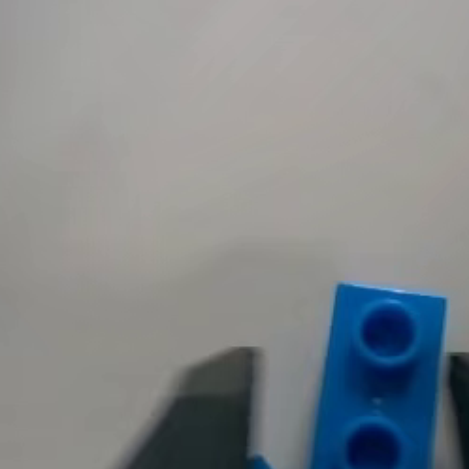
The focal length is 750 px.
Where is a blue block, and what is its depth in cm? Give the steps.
Pixel: (371, 443)
Opposite edges: (321, 398), (435, 414)
Size in pixels = √((435 - 321)² + (414 - 398)²) = 115 px
Actual size ≈ 1.7 cm
Distance = focal length · actual size / size in pixels = 750 · 1.7 / 115 = 11.1 cm
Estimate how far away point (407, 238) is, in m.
0.12
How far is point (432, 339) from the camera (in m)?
0.11
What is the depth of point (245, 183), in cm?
13.6
